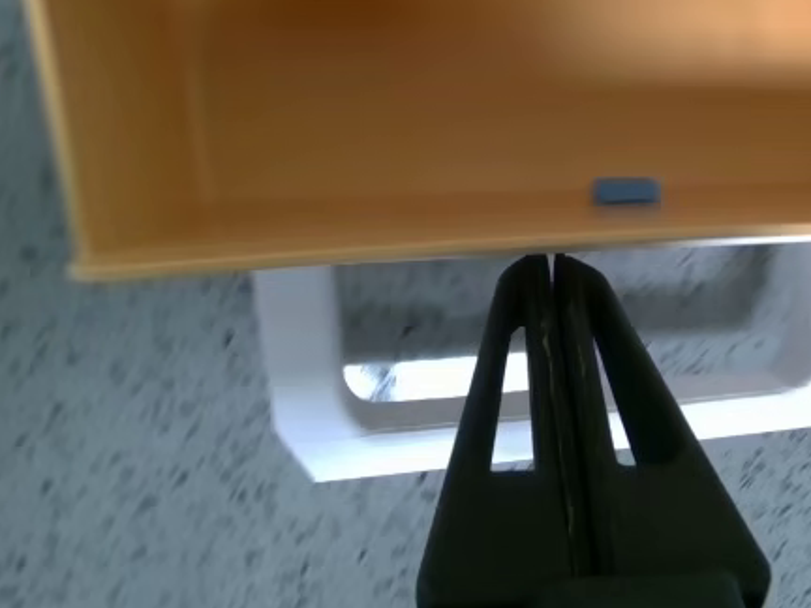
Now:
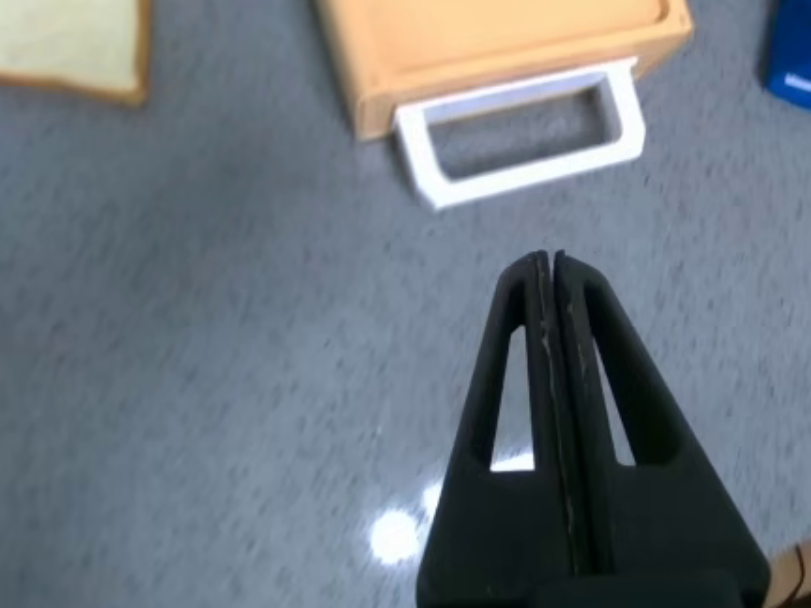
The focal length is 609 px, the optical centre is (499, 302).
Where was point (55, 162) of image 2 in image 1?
out of view
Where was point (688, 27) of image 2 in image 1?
out of view
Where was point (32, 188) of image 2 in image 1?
out of view
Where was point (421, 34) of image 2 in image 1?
out of view
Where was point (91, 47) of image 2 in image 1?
out of view
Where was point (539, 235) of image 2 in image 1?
hidden
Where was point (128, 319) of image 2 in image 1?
out of view
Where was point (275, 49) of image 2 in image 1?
out of view
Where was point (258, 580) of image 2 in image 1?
out of view
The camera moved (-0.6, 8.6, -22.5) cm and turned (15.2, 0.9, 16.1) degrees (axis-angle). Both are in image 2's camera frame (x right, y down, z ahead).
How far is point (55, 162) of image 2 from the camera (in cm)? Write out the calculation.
Same point in image 1: out of view, so can't triangulate
Depth ≈ 33.2 cm
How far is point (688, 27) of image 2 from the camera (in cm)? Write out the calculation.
Same point in image 1: out of view, so can't triangulate
Depth ≈ 34.3 cm
